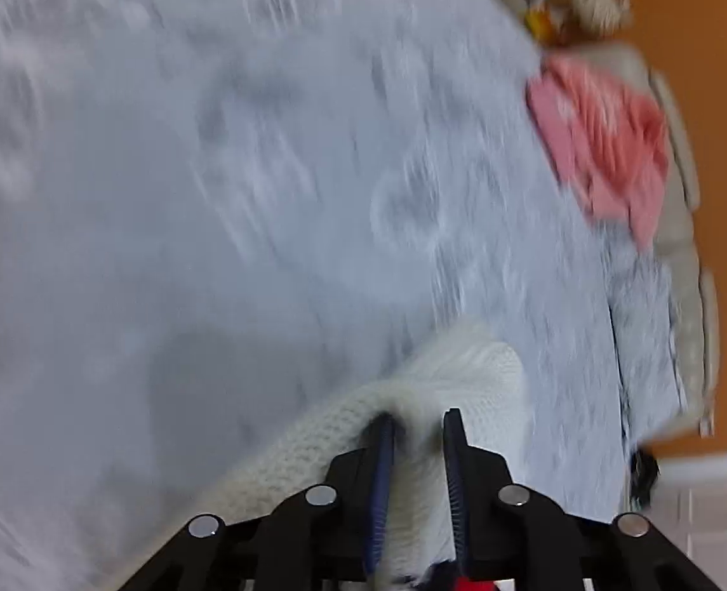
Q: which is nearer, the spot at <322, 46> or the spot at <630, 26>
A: spot at <322, 46>
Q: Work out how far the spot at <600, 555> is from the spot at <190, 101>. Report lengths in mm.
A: 223
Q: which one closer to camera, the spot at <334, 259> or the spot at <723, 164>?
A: spot at <334, 259>
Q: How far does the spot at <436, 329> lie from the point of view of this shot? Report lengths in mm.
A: 287
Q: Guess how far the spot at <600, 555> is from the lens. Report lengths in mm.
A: 54
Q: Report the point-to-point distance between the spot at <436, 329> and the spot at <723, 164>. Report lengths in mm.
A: 1881
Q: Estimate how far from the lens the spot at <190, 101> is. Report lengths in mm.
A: 160
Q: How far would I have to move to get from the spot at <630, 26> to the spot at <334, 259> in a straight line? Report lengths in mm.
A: 2094
